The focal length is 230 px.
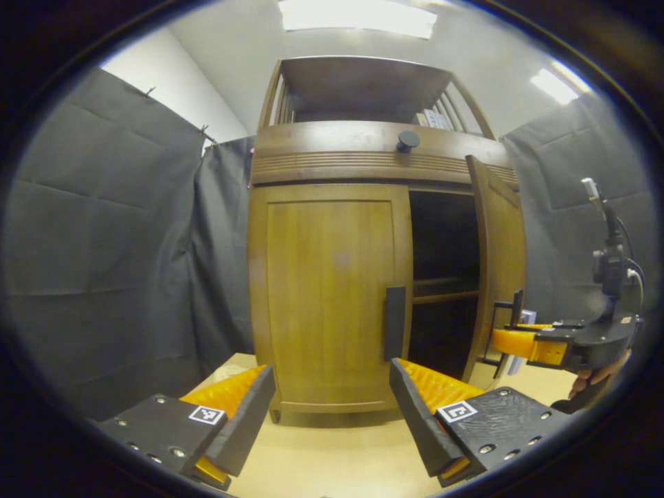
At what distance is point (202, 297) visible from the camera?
39.35 inches

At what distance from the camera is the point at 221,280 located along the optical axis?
1.01m

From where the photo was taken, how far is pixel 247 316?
99.1cm

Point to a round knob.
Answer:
[407, 142]

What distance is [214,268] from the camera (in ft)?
3.36

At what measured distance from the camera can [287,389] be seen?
306mm

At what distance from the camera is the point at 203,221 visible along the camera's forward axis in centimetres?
106.7

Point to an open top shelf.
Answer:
(366, 90)

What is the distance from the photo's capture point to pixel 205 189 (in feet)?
3.61

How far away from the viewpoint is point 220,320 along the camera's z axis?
98.4 cm

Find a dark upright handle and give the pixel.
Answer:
[394, 323]

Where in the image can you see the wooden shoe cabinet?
(331, 155)
